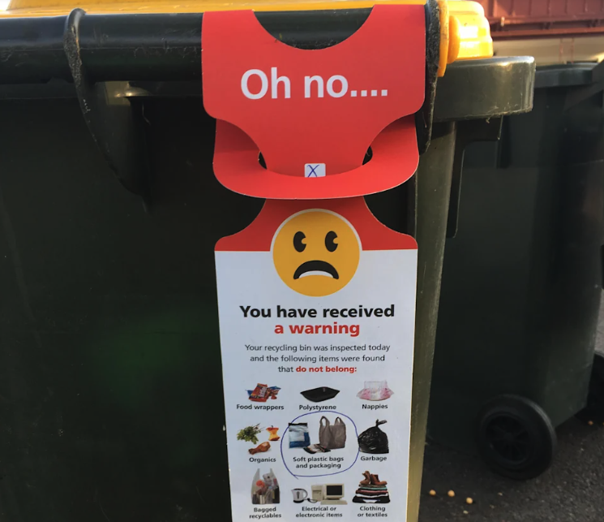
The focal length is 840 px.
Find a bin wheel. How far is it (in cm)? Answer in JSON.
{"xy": [516, 437], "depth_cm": 192.2}
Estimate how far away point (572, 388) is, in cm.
199.8
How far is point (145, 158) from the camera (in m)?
1.014
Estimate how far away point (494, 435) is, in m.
1.956
